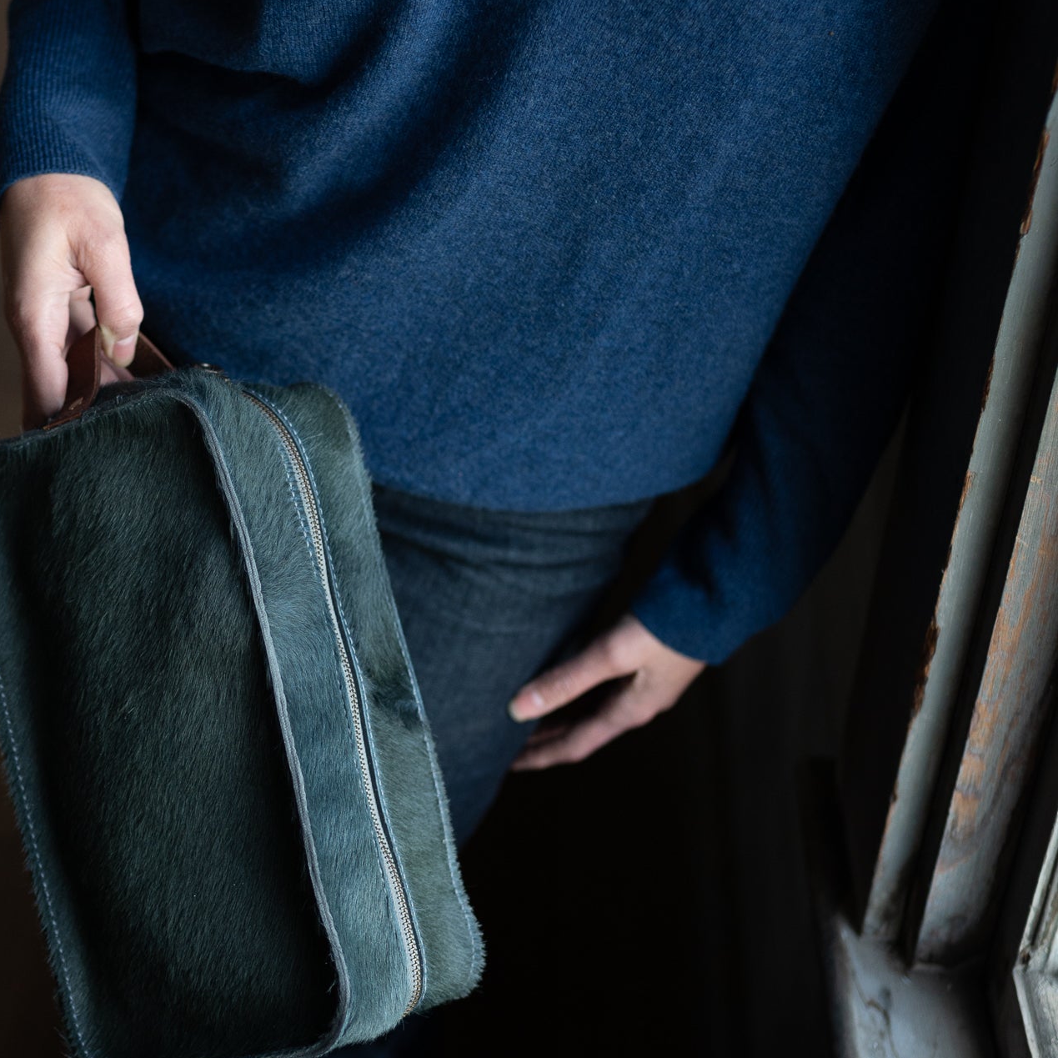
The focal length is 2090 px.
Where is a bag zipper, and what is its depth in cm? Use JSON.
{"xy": [356, 698], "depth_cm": 75.6}
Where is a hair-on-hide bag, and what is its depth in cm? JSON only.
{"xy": [208, 724], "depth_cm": 74.3}
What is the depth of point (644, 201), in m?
0.812
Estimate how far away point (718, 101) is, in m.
0.784
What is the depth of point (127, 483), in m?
0.752
